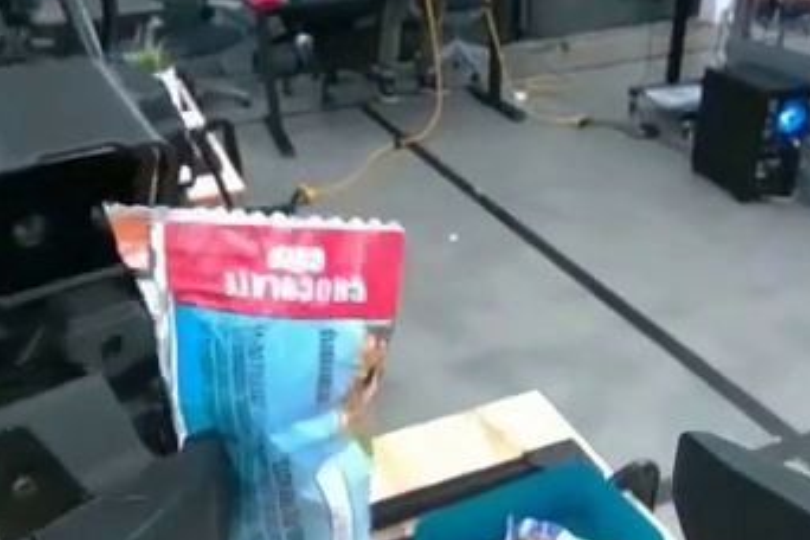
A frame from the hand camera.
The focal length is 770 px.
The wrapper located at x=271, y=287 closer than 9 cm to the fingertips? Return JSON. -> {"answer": true}
